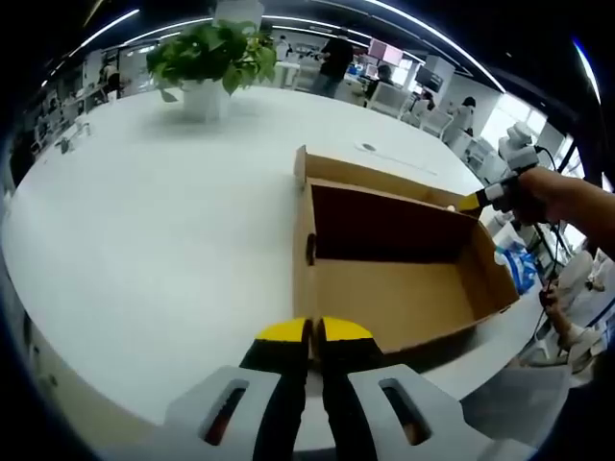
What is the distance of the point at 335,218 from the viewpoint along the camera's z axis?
0.208 meters

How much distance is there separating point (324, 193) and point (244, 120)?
1.458 ft

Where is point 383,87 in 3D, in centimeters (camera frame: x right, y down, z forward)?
(84.6, -173.3, 195.3)

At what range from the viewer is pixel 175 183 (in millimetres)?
270

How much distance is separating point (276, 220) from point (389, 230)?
5.82 inches

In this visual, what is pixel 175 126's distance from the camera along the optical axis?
0.402m

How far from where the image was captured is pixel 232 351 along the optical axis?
0.503 feet

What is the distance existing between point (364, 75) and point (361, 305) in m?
3.574

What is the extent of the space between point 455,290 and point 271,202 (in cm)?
30.8

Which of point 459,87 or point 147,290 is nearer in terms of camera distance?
point 147,290

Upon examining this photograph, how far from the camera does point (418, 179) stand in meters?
0.483

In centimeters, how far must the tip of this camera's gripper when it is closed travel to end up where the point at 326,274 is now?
9.3

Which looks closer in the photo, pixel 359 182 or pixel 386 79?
pixel 359 182

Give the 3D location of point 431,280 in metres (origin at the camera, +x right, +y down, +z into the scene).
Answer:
(0.162, 0.073, 0.242)

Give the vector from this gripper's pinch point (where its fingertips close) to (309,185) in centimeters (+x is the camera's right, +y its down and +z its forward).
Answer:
(-0.2, -8.8, 5.4)

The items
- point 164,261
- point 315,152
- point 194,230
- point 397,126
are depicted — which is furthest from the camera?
point 397,126

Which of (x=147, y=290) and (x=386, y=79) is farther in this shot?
(x=386, y=79)

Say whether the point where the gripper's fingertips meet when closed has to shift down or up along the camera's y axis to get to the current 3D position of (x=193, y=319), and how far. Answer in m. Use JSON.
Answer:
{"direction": "down", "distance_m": 0.040}

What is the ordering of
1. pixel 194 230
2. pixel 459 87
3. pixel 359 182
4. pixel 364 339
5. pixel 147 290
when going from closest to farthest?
pixel 364 339 → pixel 147 290 → pixel 194 230 → pixel 359 182 → pixel 459 87

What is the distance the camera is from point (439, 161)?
0.671 meters

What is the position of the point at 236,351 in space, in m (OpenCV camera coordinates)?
(-0.073, 0.116, 0.154)

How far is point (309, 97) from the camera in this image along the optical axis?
80.9 cm

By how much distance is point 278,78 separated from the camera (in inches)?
93.84

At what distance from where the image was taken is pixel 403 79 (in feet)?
9.551

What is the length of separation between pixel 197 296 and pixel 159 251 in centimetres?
8.3

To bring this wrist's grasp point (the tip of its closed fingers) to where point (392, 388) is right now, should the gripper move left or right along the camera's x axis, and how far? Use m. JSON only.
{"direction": "right", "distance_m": 0.031}

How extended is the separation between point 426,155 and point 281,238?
69.4 cm
